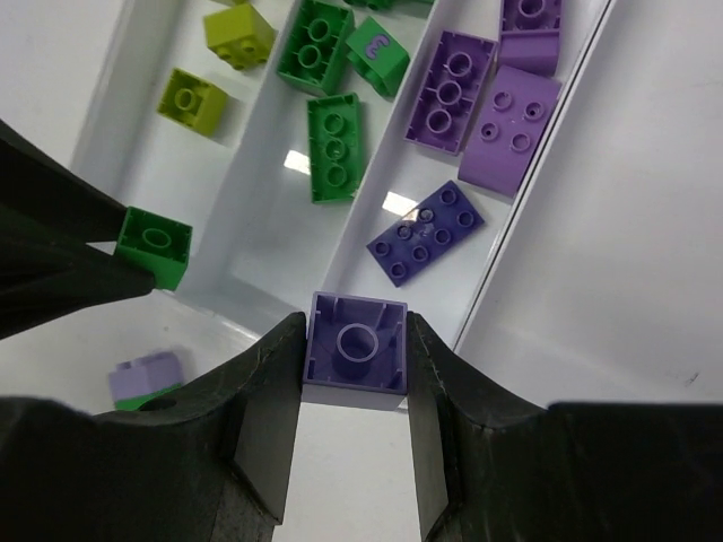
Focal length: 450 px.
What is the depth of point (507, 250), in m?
0.26
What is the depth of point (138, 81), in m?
0.30
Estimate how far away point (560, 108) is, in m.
0.21
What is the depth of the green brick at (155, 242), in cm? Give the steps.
Physical span ≈ 2.6 cm
Opposite edges: (147, 268), (164, 217)
Apparent span = √((164 − 147)² + (268 − 217)²) = 54 px
Depth = focal length × physical span ÷ apparent span = 450 × 2.6 ÷ 54 = 21.7 cm
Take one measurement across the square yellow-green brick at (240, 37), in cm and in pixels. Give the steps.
Physical span ≈ 4.2 cm
Opposite edges: (208, 48), (271, 27)
Apparent span = √((271 − 208)² + (48 − 27)²) = 66 px
